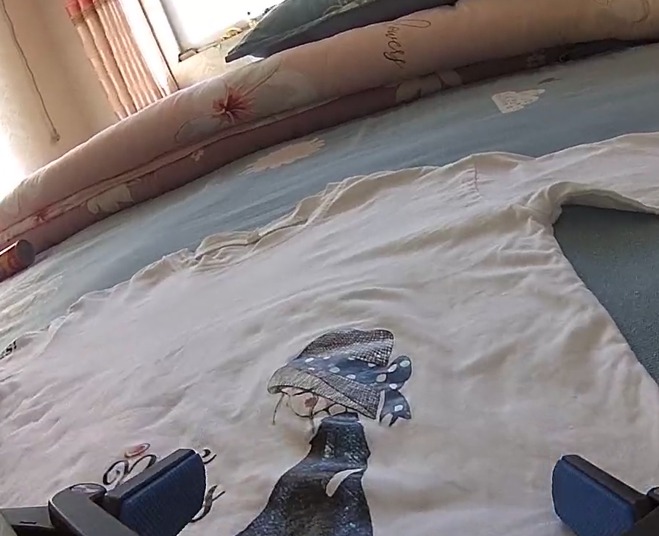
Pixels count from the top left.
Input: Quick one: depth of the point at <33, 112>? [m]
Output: 2.448 meters
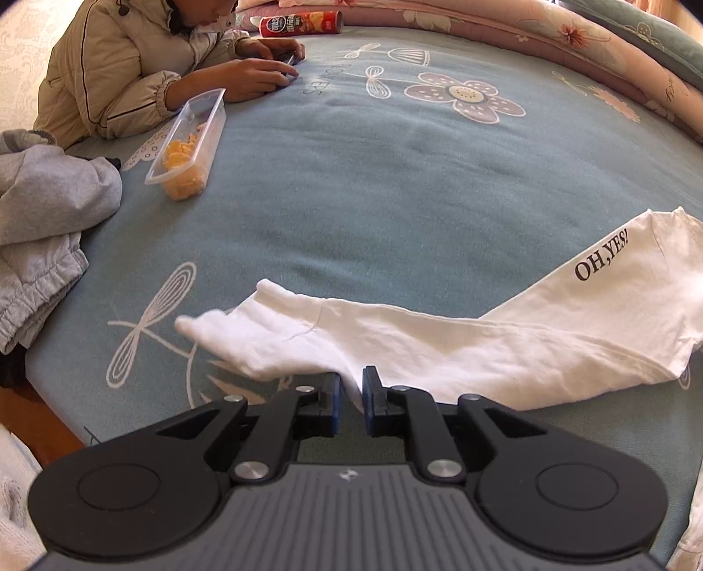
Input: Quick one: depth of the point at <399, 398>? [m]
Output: 0.097 meters
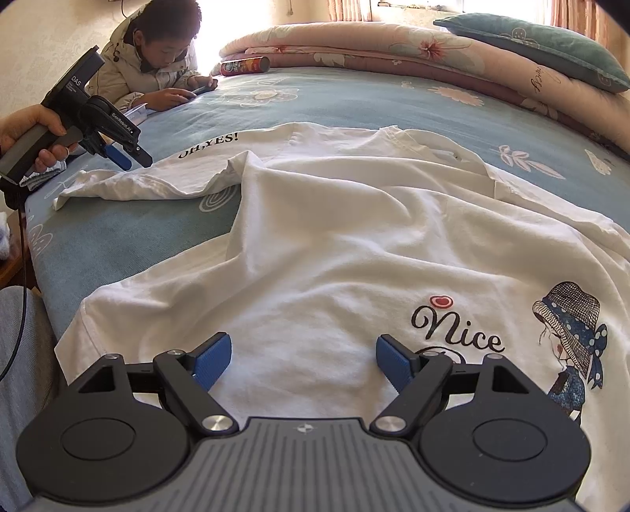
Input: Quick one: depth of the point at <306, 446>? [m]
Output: 0.051 meters
